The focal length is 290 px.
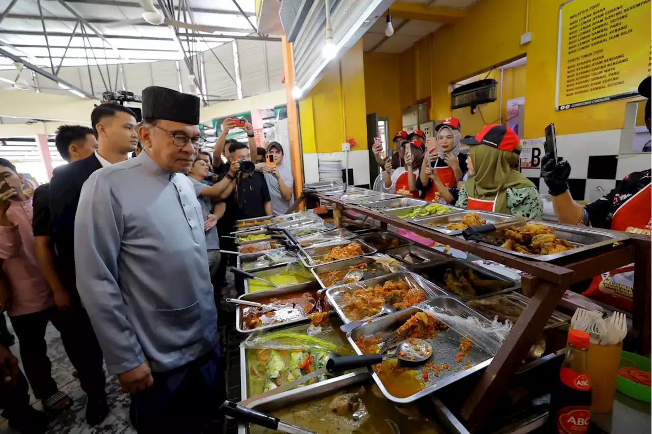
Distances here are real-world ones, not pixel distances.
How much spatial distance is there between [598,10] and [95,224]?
5.07m

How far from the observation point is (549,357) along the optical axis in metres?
1.27

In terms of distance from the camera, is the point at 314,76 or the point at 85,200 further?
the point at 314,76

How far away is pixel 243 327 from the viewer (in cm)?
186

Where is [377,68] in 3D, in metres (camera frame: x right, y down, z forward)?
(1.34, -3.90, 7.54)

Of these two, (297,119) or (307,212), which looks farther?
(297,119)

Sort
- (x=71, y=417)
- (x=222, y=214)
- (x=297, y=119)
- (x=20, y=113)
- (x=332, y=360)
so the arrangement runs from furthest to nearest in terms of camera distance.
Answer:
(x=20, y=113), (x=297, y=119), (x=222, y=214), (x=71, y=417), (x=332, y=360)

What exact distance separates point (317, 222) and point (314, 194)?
0.45 m

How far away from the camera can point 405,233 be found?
312cm

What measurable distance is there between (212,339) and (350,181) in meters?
4.27

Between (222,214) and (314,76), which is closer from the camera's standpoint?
(314,76)

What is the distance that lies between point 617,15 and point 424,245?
3215 millimetres

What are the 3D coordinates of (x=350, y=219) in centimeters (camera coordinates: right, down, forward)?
(35, 3, 407)

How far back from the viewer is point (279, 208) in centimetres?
511

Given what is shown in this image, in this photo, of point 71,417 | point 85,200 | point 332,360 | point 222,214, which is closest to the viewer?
point 332,360

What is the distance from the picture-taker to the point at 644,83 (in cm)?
158

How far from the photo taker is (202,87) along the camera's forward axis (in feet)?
32.1

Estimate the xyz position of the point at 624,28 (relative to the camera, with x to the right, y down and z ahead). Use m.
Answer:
(3.10, -1.96, 2.98)

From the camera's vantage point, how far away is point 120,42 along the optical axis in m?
7.45

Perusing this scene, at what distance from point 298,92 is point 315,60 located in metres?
1.17

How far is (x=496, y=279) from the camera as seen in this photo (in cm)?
202

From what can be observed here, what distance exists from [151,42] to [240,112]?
9.66 ft

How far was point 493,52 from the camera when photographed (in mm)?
4793
